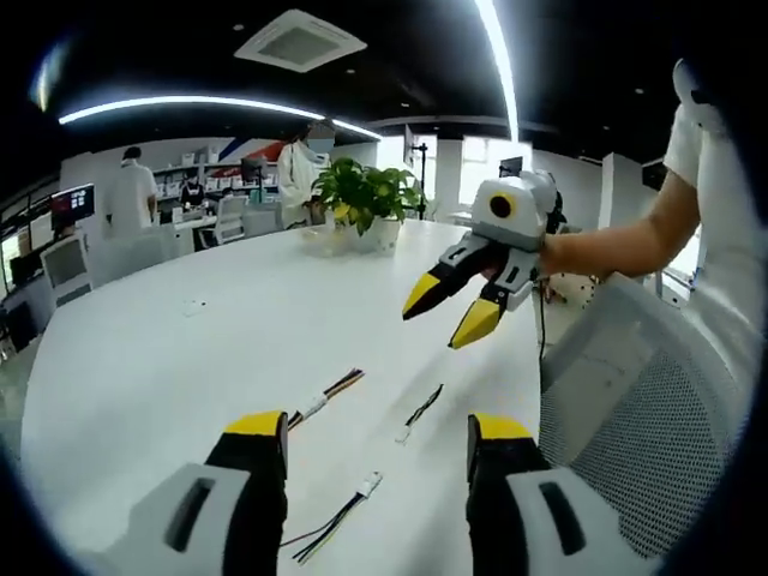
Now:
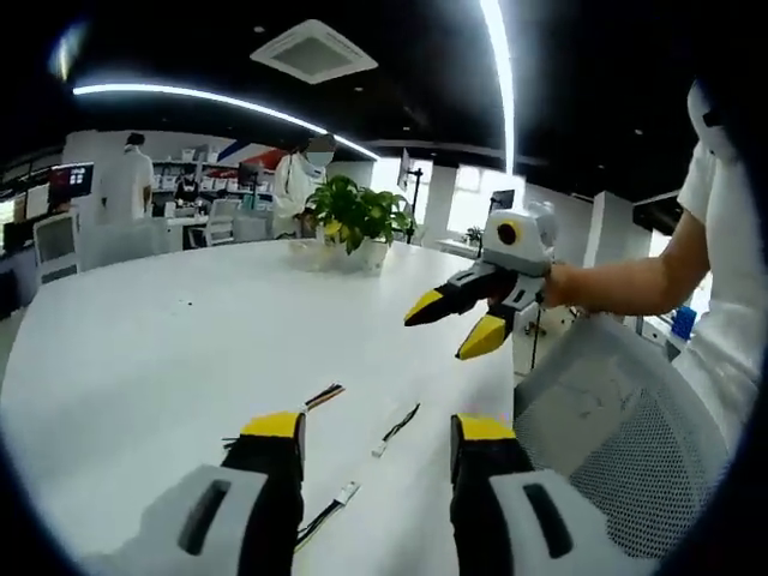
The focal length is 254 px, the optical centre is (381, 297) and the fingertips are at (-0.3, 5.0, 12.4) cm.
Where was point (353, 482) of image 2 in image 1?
[376, 472]
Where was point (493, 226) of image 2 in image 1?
[486, 199]
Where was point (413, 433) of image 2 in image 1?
[437, 417]
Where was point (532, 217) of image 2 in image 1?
[526, 188]
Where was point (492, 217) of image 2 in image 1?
[484, 190]
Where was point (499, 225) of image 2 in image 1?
[492, 197]
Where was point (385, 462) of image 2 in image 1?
[409, 449]
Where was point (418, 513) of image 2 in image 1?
[444, 502]
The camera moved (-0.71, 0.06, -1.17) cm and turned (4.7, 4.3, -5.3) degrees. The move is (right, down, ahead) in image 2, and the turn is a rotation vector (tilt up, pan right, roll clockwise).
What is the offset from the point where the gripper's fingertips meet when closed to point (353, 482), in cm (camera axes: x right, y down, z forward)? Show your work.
Same point in image 1: (376, 472)
Lens distortion: too large to triangulate
Estimated depth ≈ 17.2 cm
Right of the camera ≈ -2.4 cm
Down from the camera ≈ 15.6 cm
From the fingertips = (right, down, depth) - fingertips = (-2.4, 15.6, 17.2) - (-0.3, 5.0, 12.4) = (-2.1, 10.6, 4.8) cm
Between the fingers? no
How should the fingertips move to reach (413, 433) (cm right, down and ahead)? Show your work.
Same point in image 1: (437, 417)
Lens distortion: too large to triangulate
Estimated depth ≈ 23.8 cm
Right of the camera ≈ 3.3 cm
Down from the camera ≈ 14.3 cm
From the fingertips = (right, down, depth) - fingertips = (3.3, 14.3, 23.8) - (-0.3, 5.0, 12.4) = (3.6, 9.3, 11.4) cm
Between the fingers? no
